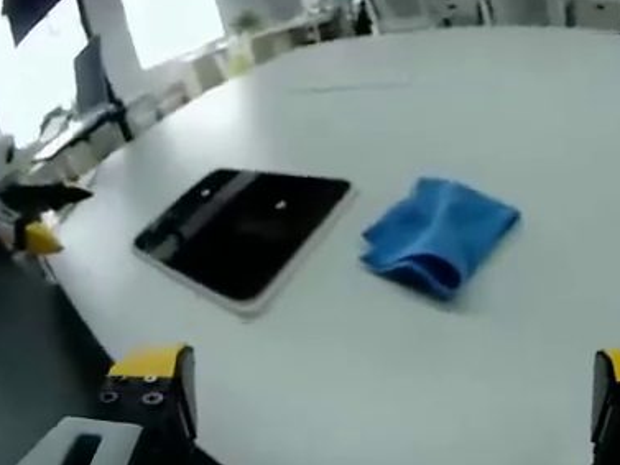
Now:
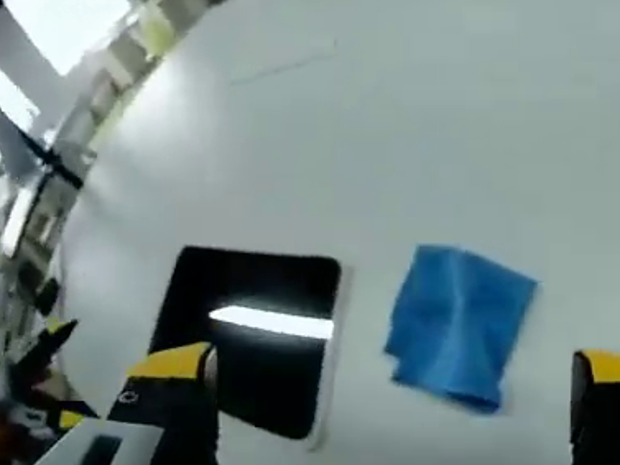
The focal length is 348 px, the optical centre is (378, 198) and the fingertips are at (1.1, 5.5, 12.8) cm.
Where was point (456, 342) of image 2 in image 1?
[430, 233]
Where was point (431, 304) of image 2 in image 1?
[416, 210]
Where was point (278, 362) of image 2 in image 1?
[257, 241]
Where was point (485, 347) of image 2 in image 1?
[461, 253]
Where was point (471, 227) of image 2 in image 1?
[472, 180]
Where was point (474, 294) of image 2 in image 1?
[457, 206]
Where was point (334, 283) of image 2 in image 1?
[339, 195]
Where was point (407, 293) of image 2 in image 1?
[397, 204]
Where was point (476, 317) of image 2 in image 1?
[456, 227]
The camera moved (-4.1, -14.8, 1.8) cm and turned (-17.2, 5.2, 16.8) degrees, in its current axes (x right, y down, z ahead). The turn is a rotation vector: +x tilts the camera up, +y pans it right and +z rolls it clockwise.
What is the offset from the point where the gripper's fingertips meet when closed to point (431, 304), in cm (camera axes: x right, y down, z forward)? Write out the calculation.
Match in image 1: (416, 210)
Lens distortion: small
Without the rotation = (416, 210) rotated by (17.2, -5.2, -16.8) degrees = (372, 98)
Disparity in y = 98 − 304 = -206 px
Pixels from centre = 98 − 198 = -100 px
Depth = (focal length × move down − pixels from centre × move ahead) ÷ disparity = (348 × (-14.8) − (-100) × 1.8) ÷ (-206) = (-5150.4 − (-180)) ÷ (-206) = -4970.4 ÷ (-206) = 24.1 cm
Right of the camera ≈ 3.8 cm
Down from the camera ≈ 7.7 cm
From the fingertips = (right, down, depth) − fingertips = (3.8, 7.7, 24.1) − (1.1, 5.5, 12.8) = (2.7, 2.2, 11.3) cm
Between the fingers? no
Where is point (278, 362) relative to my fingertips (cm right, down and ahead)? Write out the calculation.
Match in image 1: (257, 241)
Lens distortion: too large to triangulate
Estimated depth ≈ 25.4 cm
Right of the camera ≈ -8.2 cm
Down from the camera ≈ 13.4 cm
From the fingertips = (right, down, depth) − fingertips = (-8.2, 13.4, 25.4) − (1.1, 5.5, 12.8) = (-9.3, 7.9, 12.6) cm
Between the fingers? no
